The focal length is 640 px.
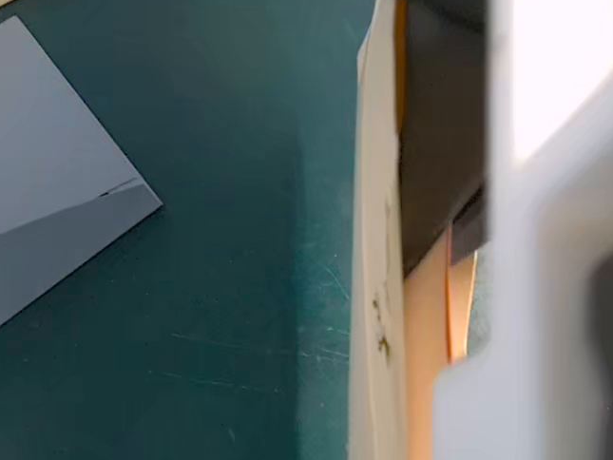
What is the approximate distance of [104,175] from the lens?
28.4 cm

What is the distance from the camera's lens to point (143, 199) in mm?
280

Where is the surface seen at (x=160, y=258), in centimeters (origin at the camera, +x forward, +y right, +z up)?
(27.5, -5.7, -1.1)

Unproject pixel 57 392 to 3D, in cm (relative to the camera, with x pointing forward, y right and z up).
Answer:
(26.3, -9.1, -5.8)

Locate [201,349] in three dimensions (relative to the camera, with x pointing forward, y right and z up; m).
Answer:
(0.265, -0.039, -0.044)

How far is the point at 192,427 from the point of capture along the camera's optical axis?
257 mm

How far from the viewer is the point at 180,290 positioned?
0.27 metres

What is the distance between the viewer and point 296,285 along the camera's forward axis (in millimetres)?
269

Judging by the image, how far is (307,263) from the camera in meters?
0.27

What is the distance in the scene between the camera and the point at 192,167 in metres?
0.28

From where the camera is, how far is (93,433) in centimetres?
25.8

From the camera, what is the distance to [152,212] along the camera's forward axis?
0.28 meters
